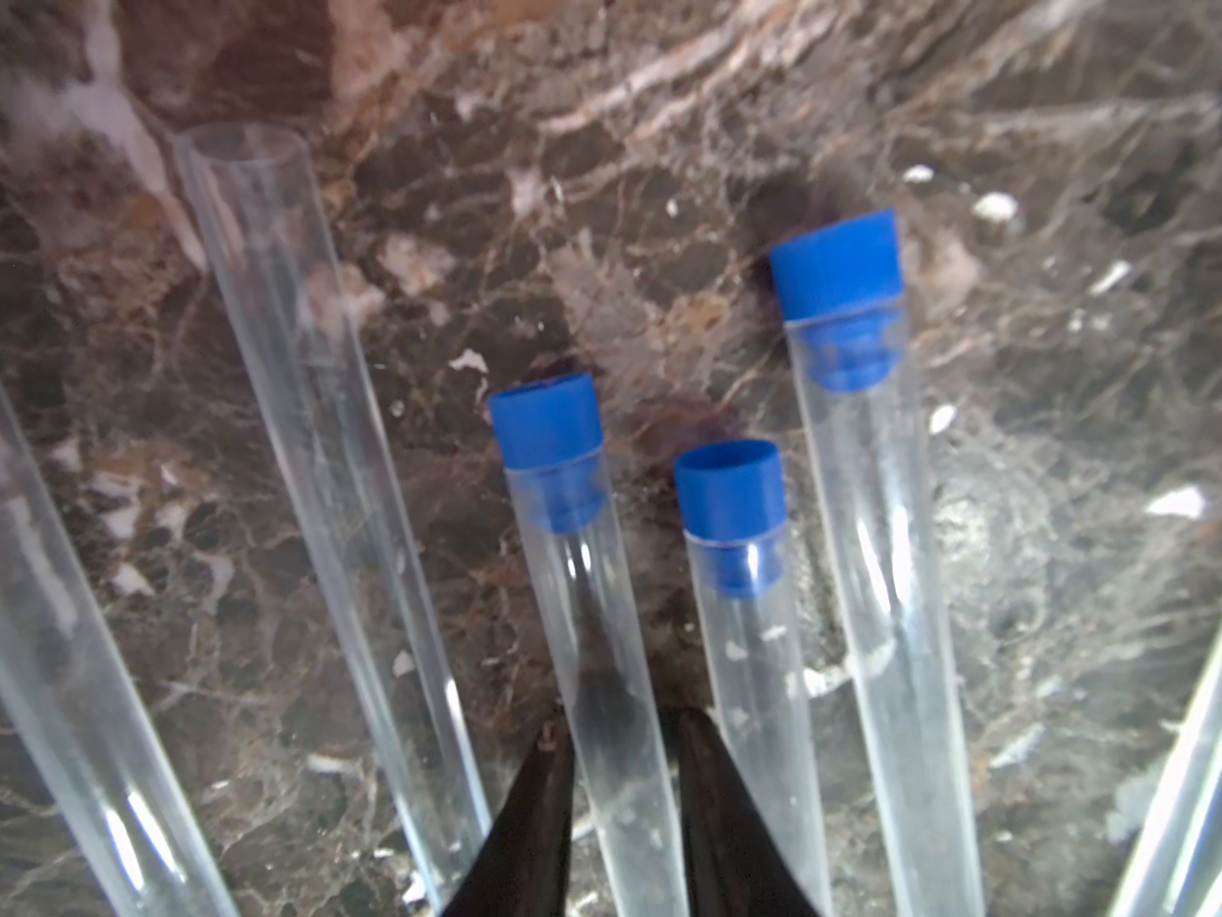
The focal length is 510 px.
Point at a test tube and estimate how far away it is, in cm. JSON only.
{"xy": [546, 418], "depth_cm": 7.5}
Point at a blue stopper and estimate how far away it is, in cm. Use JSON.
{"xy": [836, 269], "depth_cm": 6.8}
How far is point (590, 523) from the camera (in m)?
0.08
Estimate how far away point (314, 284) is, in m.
0.08
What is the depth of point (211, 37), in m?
0.07
